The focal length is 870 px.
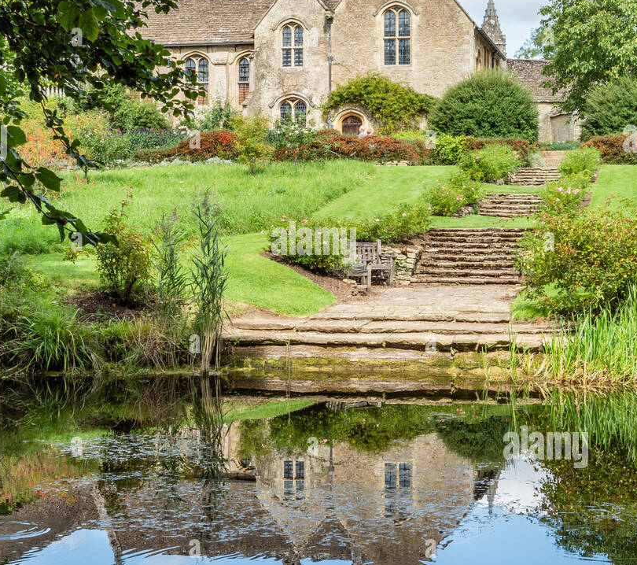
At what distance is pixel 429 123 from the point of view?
37.2 metres

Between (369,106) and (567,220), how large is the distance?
2846cm

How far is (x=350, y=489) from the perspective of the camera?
6.03 metres

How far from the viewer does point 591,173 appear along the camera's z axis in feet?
83.3

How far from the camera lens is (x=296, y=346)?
1147 cm

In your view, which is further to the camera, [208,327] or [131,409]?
[208,327]

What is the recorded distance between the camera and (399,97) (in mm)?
38959

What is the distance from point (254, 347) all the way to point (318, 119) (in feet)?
101

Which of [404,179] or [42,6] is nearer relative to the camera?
[42,6]

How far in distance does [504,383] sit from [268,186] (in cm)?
1377

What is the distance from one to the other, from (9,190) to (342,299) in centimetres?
1170

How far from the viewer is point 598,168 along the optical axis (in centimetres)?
2705

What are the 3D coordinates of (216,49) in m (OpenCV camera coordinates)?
(-5.20, -11.86, 44.08)

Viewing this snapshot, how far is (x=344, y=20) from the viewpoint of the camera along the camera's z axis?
40806 mm

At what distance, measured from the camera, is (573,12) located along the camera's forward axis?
3986 cm

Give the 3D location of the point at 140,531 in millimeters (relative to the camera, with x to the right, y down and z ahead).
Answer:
(-1046, 1461, 5082)

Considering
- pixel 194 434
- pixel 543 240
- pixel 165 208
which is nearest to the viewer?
pixel 194 434

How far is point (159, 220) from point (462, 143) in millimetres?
15580

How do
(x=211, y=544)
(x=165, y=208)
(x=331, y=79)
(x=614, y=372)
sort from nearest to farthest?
(x=211, y=544), (x=614, y=372), (x=165, y=208), (x=331, y=79)

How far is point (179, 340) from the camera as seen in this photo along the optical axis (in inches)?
437

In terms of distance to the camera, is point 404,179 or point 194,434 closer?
point 194,434

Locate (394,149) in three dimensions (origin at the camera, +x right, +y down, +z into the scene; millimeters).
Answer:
(2588, -4550, 29529)

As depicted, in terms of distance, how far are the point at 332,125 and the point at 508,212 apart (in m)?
19.8
